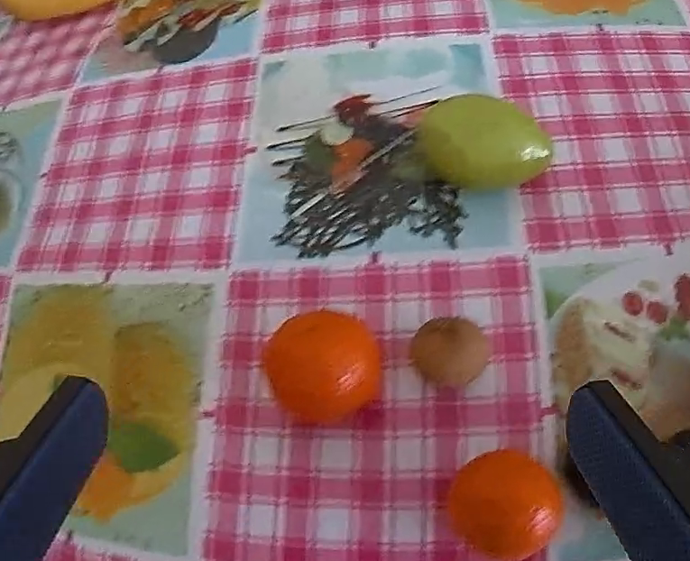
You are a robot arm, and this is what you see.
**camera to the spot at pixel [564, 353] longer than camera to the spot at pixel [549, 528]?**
Yes.

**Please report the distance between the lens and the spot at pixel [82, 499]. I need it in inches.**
8.0

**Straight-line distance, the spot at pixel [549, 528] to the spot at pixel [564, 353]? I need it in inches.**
2.8

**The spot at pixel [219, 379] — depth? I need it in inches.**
8.5

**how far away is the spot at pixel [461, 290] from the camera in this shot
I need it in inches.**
8.4

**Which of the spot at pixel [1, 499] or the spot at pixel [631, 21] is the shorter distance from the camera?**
spot at pixel [1, 499]

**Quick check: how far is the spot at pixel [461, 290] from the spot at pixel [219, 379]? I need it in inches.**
4.0

